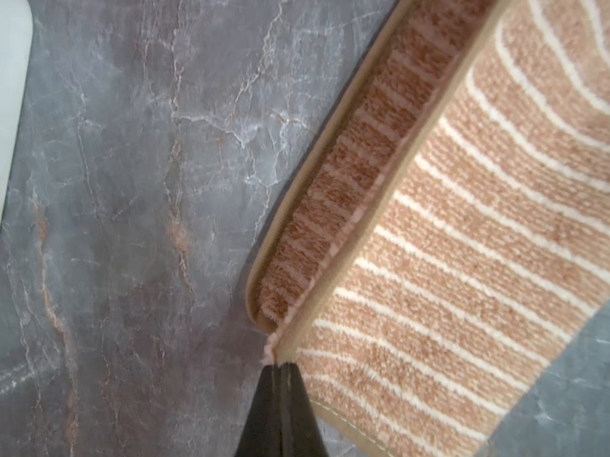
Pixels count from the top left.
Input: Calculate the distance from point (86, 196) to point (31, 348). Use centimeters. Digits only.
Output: 11.7
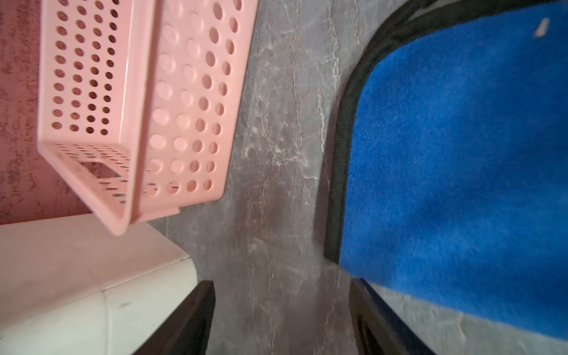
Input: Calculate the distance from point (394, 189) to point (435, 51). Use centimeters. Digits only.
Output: 7.1
